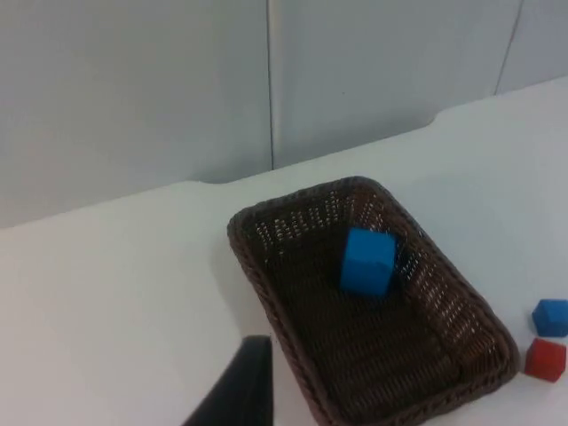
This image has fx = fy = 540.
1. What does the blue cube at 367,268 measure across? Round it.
I'd say 5 centimetres.
